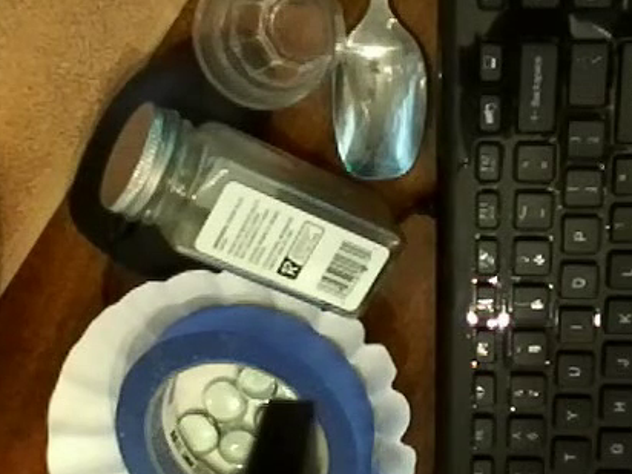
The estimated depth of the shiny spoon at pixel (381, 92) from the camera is 16.9 in.
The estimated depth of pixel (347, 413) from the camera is 17.7 in.
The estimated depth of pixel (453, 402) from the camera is 18.0 in.
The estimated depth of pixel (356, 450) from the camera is 17.9 in.
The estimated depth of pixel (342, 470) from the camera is 18.0 in.
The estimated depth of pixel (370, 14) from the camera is 17.2 in.
